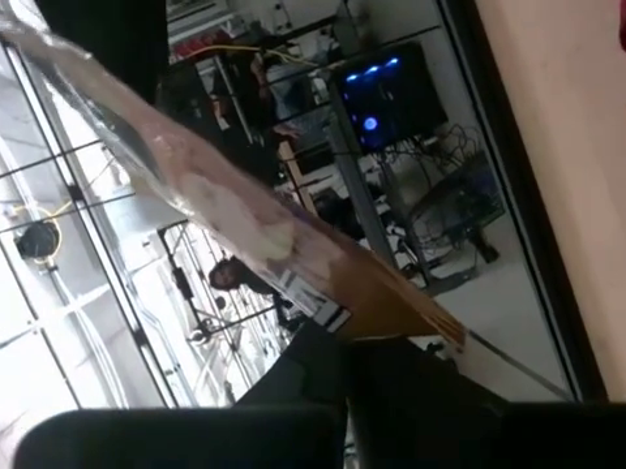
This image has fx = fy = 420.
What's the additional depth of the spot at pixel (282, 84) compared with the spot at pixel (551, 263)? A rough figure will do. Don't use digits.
Two hundred twenty-nine centimetres
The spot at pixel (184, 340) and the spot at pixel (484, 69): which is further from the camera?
The spot at pixel (184, 340)
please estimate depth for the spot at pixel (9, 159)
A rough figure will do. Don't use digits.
Two hundred sixty-three centimetres
